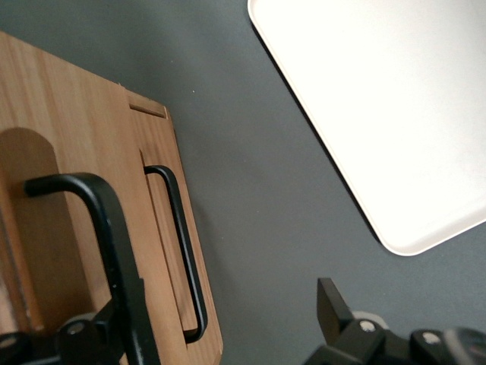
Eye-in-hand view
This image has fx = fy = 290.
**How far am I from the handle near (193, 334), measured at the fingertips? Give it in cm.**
roughly 15.3 centimeters

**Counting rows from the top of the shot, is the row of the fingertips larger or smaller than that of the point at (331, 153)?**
larger

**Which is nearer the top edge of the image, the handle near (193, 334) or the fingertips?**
the fingertips

